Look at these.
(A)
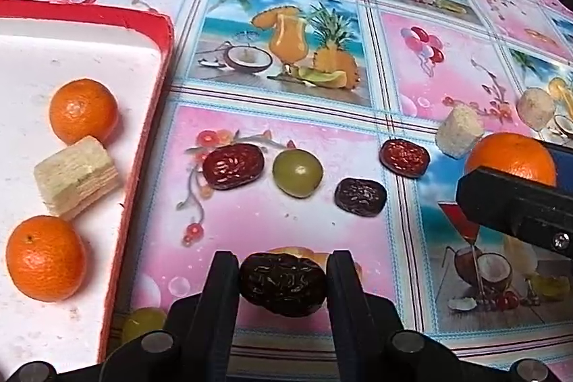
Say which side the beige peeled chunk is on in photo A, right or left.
left

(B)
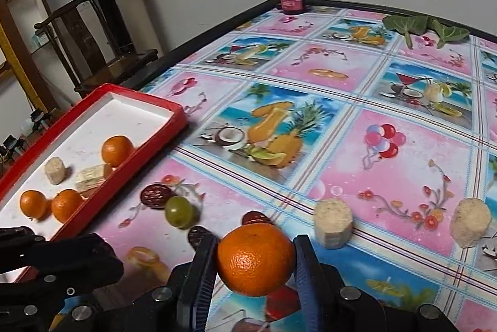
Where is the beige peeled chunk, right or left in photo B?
right

